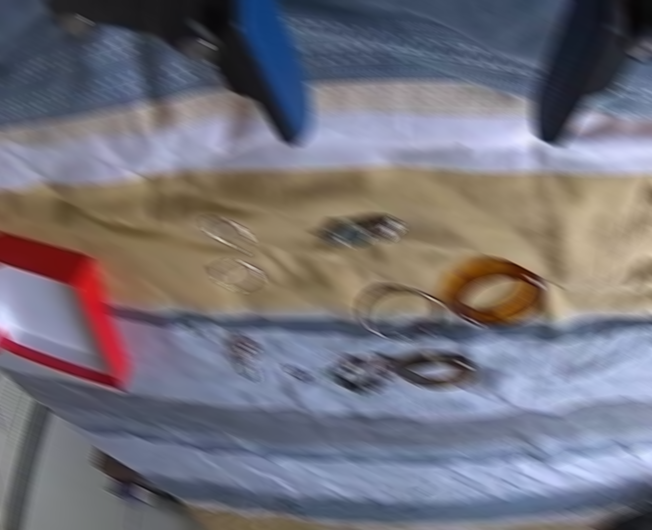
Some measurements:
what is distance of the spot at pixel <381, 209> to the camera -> 29.8 cm
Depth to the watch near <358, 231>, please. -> 31.8 cm
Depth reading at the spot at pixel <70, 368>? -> 51.8 cm
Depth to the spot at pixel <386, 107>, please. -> 23.6 cm
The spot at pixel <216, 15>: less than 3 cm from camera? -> no
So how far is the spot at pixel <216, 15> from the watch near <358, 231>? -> 25.1 cm
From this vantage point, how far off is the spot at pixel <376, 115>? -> 24.2 cm
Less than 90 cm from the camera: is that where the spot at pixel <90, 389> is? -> yes
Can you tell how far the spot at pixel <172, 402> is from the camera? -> 61.0 cm
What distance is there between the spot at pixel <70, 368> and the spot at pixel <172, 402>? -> 16.3 cm
